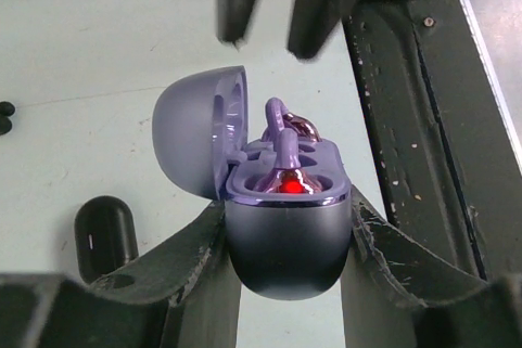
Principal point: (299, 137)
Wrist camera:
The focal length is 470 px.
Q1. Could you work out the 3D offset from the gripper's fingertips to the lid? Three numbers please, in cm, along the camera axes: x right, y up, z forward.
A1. (-1.8, 2.6, -5.4)

